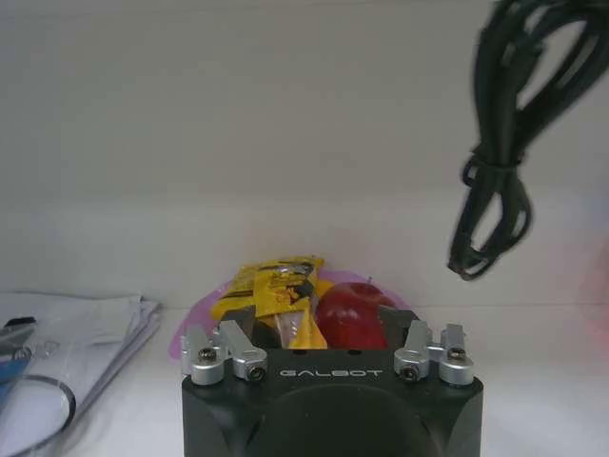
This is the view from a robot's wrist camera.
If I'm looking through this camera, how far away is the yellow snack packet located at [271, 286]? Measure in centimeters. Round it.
about 34 centimeters

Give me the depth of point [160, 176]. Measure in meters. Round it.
about 0.41 meters

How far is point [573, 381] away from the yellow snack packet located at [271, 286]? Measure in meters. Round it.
about 0.29 meters

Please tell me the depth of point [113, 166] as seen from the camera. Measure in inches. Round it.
about 16 inches

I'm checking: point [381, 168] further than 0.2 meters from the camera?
yes

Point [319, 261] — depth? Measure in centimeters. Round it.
about 41 centimeters

